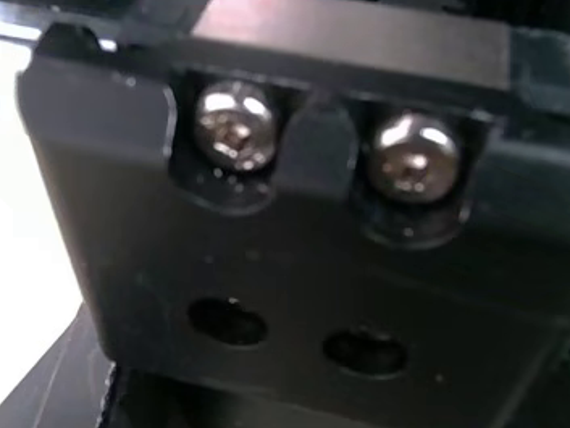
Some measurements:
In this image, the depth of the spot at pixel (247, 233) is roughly 4.7 cm.
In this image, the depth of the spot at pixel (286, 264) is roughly 4.8 cm.
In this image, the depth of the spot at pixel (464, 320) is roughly 4.8 cm.
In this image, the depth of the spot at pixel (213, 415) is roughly 7.6 cm.
